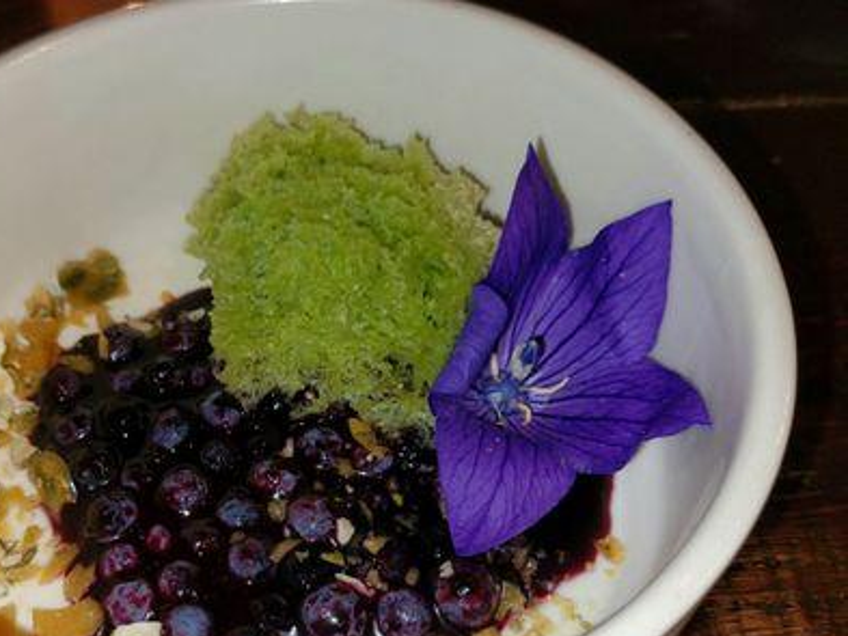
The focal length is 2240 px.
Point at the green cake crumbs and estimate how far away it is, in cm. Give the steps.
Position in the image: (339, 264)
Endpoints: (255, 123), (430, 425)
Apparent size = sqrt((430 - 255)^2 + (425 - 123)^2) = 349 px
True size ≈ 4.9 cm
Distance = focal length * true size / apparent size = 2240 * 4.9 / 349 = 31.4 cm
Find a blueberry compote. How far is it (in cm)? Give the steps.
Position in the image: (272, 522)
Endpoints: (39, 423), (493, 621)
Apparent size = sqrt((493 - 39)^2 + (621 - 423)^2) = 495 px
True size ≈ 6.9 cm
Distance = focal length * true size / apparent size = 2240 * 6.9 / 495 = 31.2 cm
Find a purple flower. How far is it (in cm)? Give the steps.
Position in the image: (555, 367)
Endpoints: (477, 552), (628, 216)
Apparent size = sqrt((628 - 477)^2 + (552 - 216)^2) = 368 px
True size ≈ 5.0 cm
Distance = focal length * true size / apparent size = 2240 * 5.0 / 368 = 30.4 cm
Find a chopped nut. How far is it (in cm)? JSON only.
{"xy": [67, 624], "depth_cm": 30.9}
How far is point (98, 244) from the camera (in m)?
0.35
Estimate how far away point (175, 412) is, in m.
0.32
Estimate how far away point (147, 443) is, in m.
0.32
